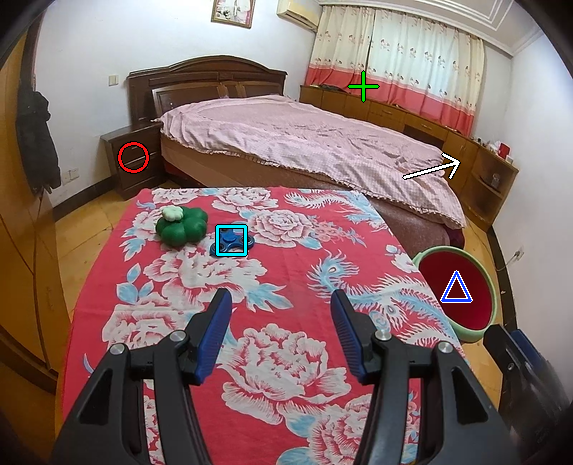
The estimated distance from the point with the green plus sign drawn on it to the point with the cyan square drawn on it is 3.375 m.
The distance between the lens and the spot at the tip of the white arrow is 1.955 m.
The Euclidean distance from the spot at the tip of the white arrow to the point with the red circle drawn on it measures 3.342 m.
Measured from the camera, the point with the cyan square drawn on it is 0.342 m away.
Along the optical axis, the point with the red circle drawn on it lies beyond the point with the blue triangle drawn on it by 0.826 m.
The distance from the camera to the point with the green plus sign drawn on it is 2.548 m.
